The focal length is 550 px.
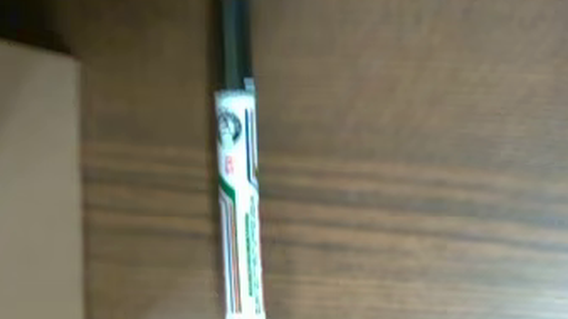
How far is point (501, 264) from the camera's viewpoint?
0.689 ft

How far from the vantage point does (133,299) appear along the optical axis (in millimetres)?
237

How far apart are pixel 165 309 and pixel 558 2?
0.201 metres

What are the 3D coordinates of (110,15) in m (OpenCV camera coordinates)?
(-0.069, -0.057, 0.229)

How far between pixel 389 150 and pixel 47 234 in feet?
0.435

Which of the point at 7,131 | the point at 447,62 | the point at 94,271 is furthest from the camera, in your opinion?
the point at 94,271

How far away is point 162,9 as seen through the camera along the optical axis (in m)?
0.226

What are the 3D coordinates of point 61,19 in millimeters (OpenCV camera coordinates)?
(-89, -56, 233)

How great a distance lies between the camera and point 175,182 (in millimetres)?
230

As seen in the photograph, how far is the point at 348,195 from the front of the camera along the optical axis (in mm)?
218

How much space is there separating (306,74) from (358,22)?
0.093 ft

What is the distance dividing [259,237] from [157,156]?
0.055m

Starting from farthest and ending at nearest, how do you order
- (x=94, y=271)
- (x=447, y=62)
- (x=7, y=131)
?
(x=94, y=271), (x=447, y=62), (x=7, y=131)

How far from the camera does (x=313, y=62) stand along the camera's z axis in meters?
0.217

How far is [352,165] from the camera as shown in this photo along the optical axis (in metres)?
0.217

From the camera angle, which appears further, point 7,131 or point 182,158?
point 182,158

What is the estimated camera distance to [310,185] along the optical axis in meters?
0.221

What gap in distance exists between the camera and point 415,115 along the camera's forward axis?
0.212 meters

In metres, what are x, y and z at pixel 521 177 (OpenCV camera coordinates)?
(0.094, 0.007, 0.207)

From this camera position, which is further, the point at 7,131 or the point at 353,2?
the point at 353,2

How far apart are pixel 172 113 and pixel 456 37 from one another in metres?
0.117

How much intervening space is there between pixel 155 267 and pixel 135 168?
0.043 metres

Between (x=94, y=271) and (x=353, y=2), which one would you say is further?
(x=94, y=271)
